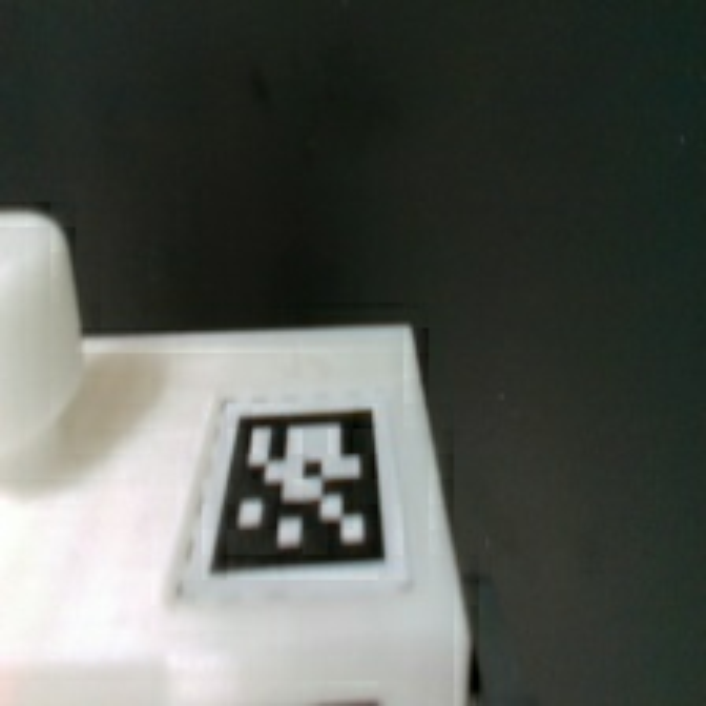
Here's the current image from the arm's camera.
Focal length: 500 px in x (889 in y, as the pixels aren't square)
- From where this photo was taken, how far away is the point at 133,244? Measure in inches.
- 5.4 inches
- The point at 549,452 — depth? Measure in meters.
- 0.146 meters
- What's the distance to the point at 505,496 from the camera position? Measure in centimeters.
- 14.9 centimeters
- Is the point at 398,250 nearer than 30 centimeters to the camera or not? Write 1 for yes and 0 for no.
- 1
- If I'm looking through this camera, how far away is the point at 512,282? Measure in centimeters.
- 13.6 centimeters
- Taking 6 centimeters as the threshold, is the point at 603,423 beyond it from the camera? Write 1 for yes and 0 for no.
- 1
